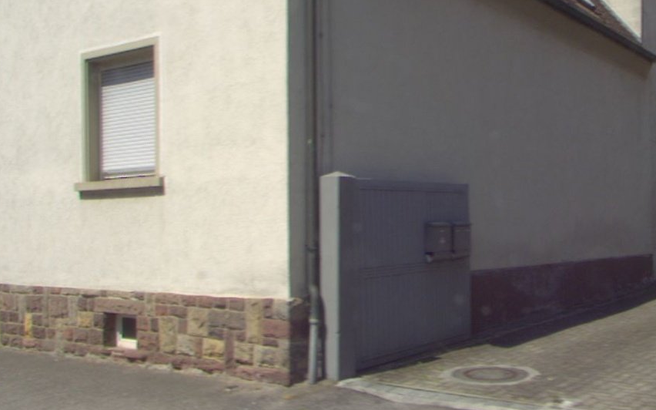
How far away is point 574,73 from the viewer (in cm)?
1188

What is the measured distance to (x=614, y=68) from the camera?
13205 millimetres

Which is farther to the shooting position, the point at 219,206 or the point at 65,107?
the point at 65,107

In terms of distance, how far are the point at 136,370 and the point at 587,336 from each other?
5.31 metres

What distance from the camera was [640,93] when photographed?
14.2 meters

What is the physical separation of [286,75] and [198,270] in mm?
2140

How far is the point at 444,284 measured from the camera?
852cm

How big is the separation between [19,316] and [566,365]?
21.9 ft

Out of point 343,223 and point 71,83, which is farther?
point 71,83

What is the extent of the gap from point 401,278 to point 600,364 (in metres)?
2.21

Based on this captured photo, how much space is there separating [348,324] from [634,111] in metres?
9.43

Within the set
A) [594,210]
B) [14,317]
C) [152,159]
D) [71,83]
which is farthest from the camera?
[594,210]

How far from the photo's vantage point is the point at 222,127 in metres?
7.66

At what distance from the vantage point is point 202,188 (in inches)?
308

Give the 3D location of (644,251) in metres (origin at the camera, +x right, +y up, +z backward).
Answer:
(6.31, -0.89, -14.34)

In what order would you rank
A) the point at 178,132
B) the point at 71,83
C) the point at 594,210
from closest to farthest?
the point at 178,132, the point at 71,83, the point at 594,210

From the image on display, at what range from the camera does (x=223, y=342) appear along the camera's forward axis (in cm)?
756

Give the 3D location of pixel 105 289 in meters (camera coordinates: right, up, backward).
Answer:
(-2.46, -0.91, -8.89)

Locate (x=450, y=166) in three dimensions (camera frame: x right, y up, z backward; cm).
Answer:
(148, 44, -907)

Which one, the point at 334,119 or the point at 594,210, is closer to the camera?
the point at 334,119

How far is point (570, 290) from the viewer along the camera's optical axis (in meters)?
11.5

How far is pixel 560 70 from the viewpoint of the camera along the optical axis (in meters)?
11.5

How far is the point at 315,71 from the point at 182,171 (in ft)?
6.04
